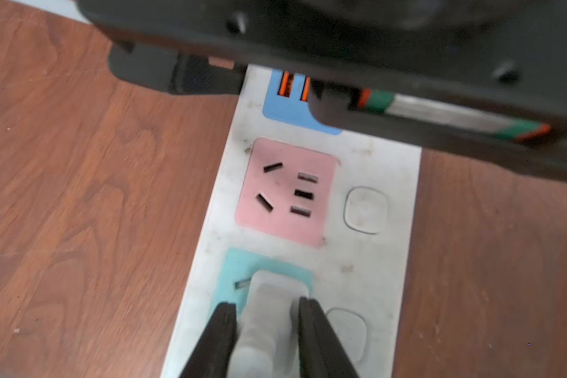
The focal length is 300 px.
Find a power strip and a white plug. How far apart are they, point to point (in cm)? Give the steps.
Power strip: at (355, 264), depth ≈ 11.1 cm
White plug: at (264, 349), depth ≈ 7.3 cm
Gap across the image ≈ 3.4 cm
Depth gap = 11.1 − 7.3 = 3.8 cm
Straight-line distance = √(gap across the image² + depth gap²) = √(3.4² + 3.8²) = 5.1 cm
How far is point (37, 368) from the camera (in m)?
0.137
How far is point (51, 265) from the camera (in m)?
0.149
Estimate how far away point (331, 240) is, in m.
0.113
